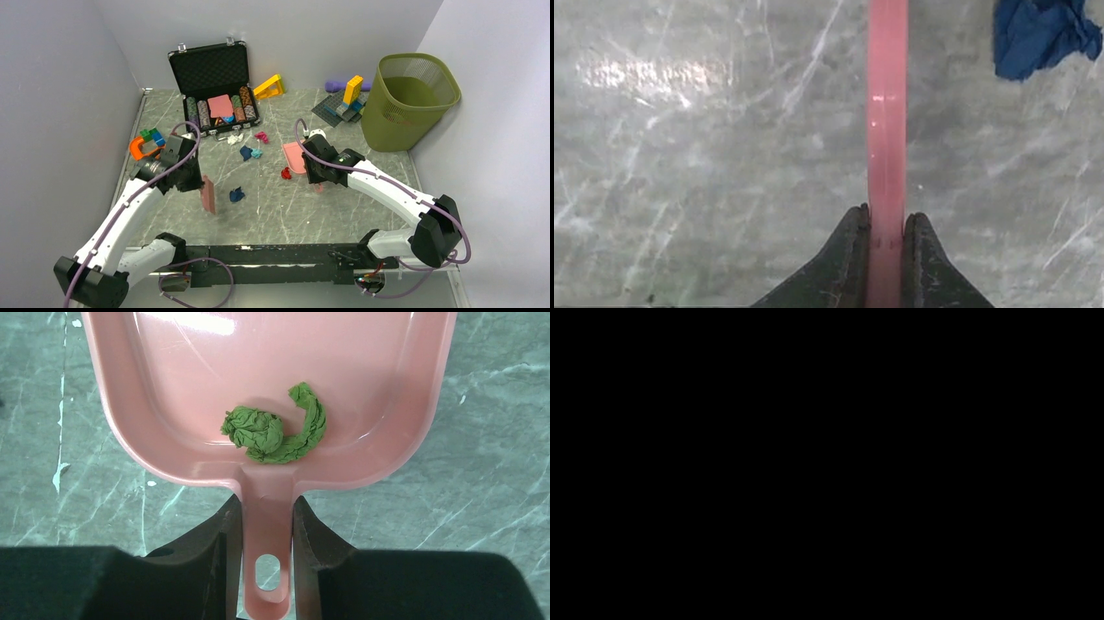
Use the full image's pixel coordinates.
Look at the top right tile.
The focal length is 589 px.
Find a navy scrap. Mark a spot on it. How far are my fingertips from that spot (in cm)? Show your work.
Where the fingertips would meet: pixel (894, 220), depth ≈ 14.9 cm
Navy scrap: pixel (1044, 27), depth ≈ 27.8 cm
Forward = object depth − fingertip depth = 27.8 − 14.9 = 12.9 cm
Right of the fingertips ≈ 6.6 cm
Down from the fingertips ≈ -7.6 cm
Distance = √(forward² + right² + down²) = √(12.9² + 6.6² + (-7.6)²) = 16.4 cm
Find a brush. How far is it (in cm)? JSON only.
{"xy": [887, 82], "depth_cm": 14.5}
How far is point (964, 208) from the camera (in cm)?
32.8
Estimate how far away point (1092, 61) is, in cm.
30.7
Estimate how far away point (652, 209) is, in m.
0.29
